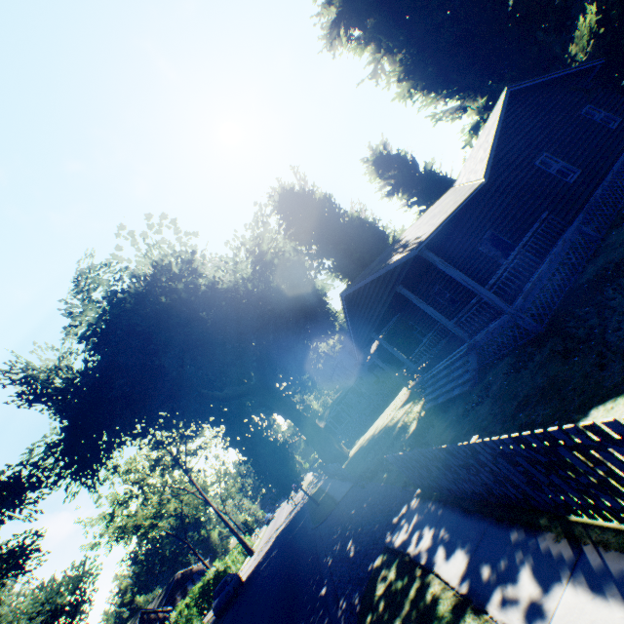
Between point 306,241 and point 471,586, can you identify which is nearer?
point 471,586

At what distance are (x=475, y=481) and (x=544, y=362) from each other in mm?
4318

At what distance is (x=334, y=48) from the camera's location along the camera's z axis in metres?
25.4

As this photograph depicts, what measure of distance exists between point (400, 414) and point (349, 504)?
8.57 m

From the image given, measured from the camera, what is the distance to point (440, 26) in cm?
1892

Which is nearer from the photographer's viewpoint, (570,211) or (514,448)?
(514,448)

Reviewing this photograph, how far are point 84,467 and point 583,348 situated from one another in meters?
31.1

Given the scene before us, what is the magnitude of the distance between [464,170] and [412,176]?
45.3 feet

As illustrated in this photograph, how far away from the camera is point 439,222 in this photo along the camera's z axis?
1058 centimetres

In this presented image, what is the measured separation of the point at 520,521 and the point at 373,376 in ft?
128

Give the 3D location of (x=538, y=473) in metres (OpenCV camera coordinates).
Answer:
(2.65, 1.89, 3.65)

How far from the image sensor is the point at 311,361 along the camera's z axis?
101ft

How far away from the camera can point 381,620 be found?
5469 millimetres

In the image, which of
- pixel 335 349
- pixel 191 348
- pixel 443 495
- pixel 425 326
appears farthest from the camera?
pixel 335 349

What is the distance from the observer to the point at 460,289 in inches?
683

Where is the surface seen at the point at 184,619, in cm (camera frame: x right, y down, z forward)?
(-1070, 2587, 2623)

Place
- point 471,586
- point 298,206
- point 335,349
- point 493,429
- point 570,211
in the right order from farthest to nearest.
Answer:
point 335,349 > point 298,206 > point 570,211 > point 493,429 > point 471,586

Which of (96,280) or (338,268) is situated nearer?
(338,268)

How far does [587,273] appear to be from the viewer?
985 cm

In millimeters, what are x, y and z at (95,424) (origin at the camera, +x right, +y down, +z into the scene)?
(-17730, 9204, 25500)

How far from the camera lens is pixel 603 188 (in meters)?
12.4

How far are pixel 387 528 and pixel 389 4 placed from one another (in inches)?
1180

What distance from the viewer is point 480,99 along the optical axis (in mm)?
19141
